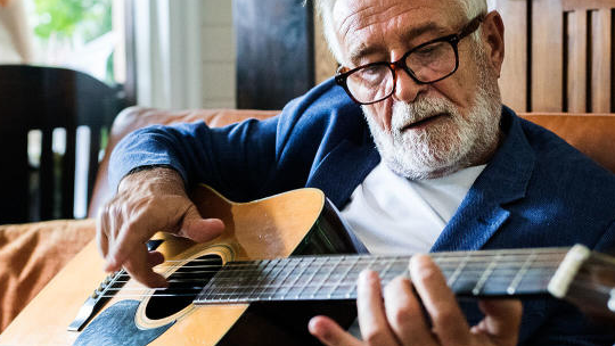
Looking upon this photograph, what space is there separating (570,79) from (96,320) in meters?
1.25

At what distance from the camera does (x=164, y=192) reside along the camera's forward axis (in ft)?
5.25

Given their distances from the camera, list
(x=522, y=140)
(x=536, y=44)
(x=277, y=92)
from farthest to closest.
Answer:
(x=277, y=92) → (x=536, y=44) → (x=522, y=140)

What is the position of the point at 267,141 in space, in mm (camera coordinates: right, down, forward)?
(-83, -65, 1924)

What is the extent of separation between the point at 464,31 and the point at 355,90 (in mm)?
221

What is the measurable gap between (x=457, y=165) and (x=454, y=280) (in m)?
0.62

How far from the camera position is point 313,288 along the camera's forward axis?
1.14 m

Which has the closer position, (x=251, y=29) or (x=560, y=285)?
(x=560, y=285)

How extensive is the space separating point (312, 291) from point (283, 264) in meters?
0.14

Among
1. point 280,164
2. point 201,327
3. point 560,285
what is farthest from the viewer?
point 280,164

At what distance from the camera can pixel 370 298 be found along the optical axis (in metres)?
0.98

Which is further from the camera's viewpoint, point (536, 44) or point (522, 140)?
point (536, 44)

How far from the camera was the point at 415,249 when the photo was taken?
1.51m

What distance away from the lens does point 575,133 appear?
64.3 inches

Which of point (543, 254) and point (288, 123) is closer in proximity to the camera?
point (543, 254)

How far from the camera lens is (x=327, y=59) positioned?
9.95ft

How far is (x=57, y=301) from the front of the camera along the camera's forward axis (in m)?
1.64

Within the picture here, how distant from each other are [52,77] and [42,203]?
1.35 ft

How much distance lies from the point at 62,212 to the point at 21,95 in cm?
42

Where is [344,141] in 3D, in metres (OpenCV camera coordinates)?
(0.07, -0.06, 1.77)

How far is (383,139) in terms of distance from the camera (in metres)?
1.60

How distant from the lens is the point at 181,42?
359 centimetres

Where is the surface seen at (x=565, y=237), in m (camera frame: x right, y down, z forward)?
(0.38, 0.09, 1.33)
